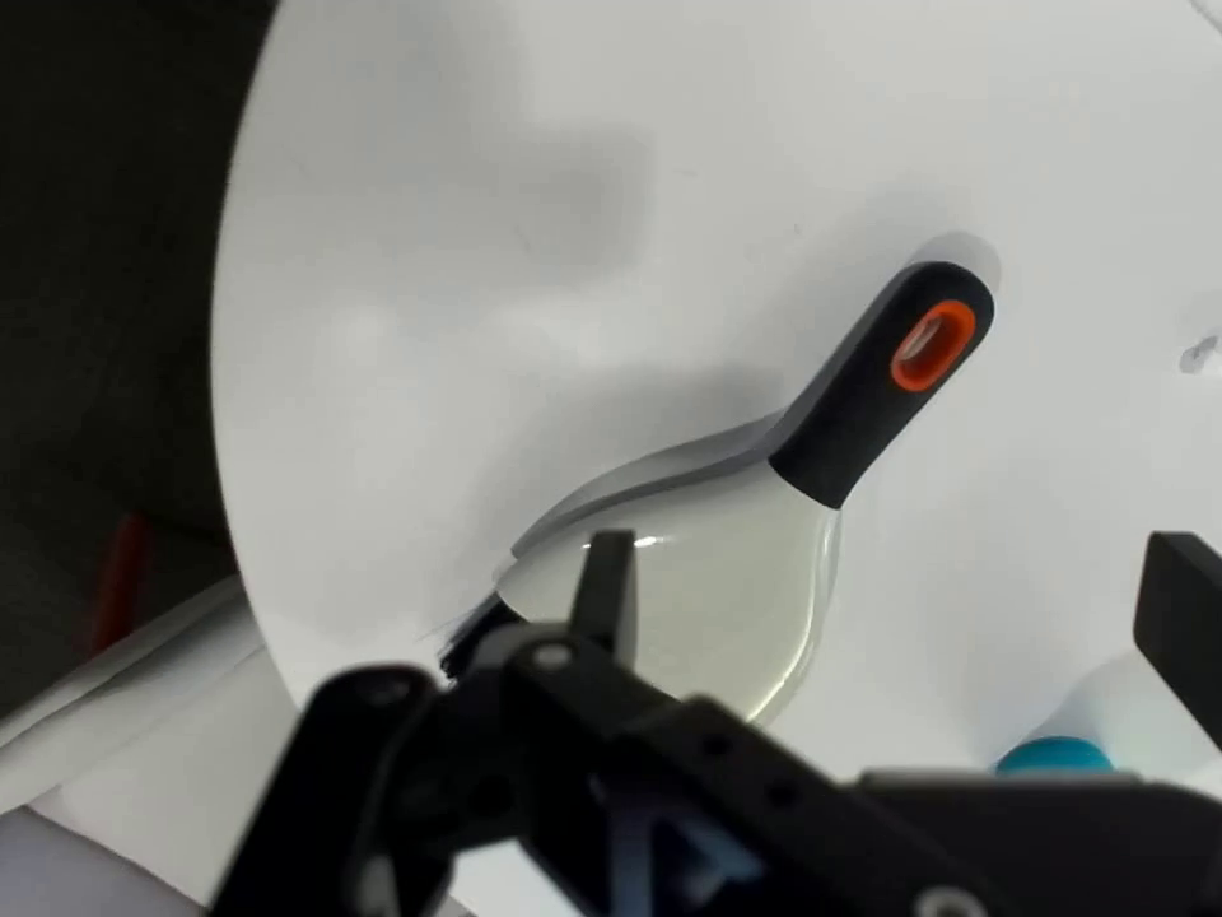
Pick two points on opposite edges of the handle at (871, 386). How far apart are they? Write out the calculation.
True span ~ 10.0 cm
Edges: (789, 482), (969, 272)
Span in the image = sqrt((969 - 789)**2 + (482 - 272)**2) = 277 px
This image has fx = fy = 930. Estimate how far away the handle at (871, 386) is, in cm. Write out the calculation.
Distance from the camera = focal length * true span / span in the image = 930 * 10.0 / 277 = 33.6 cm
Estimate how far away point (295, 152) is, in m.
0.327
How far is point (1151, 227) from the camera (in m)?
0.345
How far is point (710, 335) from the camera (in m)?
0.363
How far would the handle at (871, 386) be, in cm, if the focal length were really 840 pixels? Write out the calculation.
Distance from the camera = focal length * true span / span in the image = 840 * 10.0 / 277 = 30.3 cm
